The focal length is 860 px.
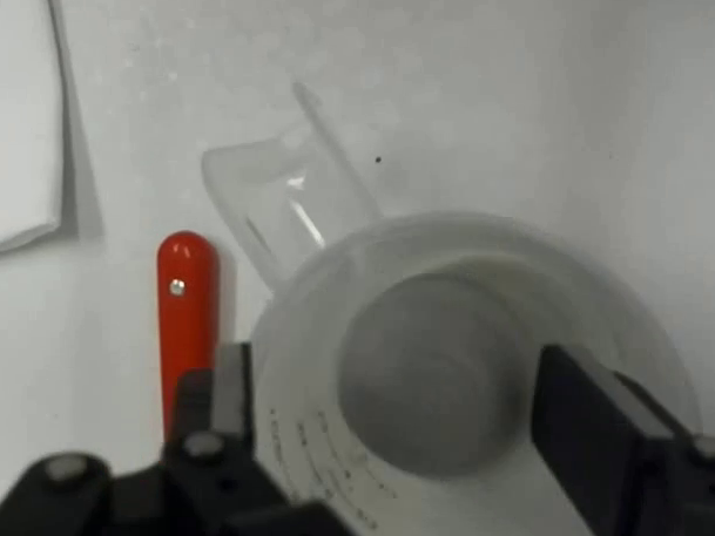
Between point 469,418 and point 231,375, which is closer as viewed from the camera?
point 231,375

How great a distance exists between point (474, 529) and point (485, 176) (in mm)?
95

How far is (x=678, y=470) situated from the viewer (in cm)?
12.8

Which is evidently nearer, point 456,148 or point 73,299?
point 456,148

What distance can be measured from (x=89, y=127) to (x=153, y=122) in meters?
0.023

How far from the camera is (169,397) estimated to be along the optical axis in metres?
0.260

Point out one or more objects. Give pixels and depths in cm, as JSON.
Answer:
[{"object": "red-handled utensil", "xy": [188, 314], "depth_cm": 25.6}]

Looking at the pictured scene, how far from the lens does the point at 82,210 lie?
0.904 ft

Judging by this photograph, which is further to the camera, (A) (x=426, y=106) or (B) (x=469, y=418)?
(A) (x=426, y=106)

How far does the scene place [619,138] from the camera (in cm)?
23.8

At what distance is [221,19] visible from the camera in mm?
263

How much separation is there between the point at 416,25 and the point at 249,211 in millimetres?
71

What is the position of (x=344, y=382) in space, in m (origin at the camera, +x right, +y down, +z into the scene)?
(-0.003, 0.027, 0.205)

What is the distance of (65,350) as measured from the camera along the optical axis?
279 mm

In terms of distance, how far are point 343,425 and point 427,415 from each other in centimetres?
2.0

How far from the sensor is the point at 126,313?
27.3 centimetres

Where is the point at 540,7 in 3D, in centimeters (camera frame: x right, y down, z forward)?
(4.8, -6.9, 24.2)

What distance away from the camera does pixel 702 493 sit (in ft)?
0.398
